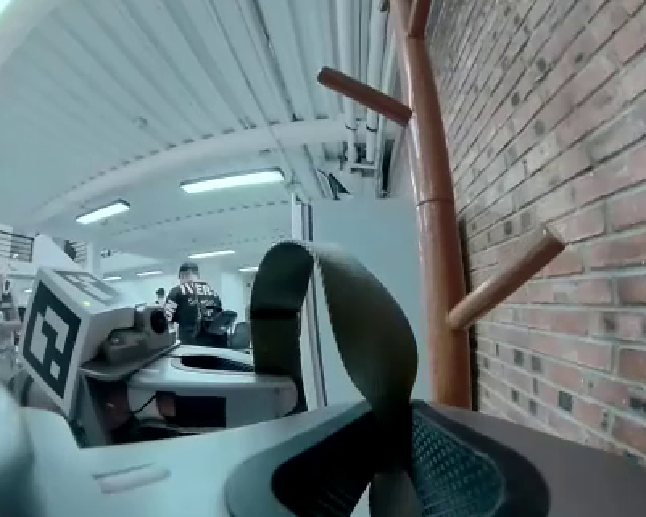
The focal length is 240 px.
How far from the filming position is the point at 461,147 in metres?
0.765

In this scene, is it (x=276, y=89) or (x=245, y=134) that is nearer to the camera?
(x=276, y=89)

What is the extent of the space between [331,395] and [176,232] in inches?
215.06

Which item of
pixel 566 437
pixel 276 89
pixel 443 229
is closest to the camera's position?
pixel 443 229

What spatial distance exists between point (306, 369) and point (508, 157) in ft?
2.835

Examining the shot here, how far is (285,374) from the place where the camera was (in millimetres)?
156

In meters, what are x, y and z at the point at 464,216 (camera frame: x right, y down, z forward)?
(0.509, -0.169, 0.791)

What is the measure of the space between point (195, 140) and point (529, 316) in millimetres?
3284

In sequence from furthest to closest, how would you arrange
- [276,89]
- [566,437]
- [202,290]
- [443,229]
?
[202,290], [276,89], [566,437], [443,229]

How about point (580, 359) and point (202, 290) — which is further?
point (202, 290)

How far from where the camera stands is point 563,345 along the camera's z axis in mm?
305

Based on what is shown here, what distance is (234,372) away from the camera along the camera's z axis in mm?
147

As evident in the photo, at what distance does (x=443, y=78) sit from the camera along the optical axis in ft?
2.792

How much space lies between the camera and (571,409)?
0.832ft

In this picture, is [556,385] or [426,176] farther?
[556,385]

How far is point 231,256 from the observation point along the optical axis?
5.596m

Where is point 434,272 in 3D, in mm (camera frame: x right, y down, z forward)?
(77, 9, 157)

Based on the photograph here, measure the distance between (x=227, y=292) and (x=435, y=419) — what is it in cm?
587.1

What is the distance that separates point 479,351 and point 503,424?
2.766ft

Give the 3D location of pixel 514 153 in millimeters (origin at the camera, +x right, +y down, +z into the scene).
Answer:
(444, -278, 455)

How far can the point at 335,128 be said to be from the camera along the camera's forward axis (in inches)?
92.46

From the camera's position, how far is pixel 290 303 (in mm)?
166

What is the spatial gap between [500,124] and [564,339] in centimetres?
56.9
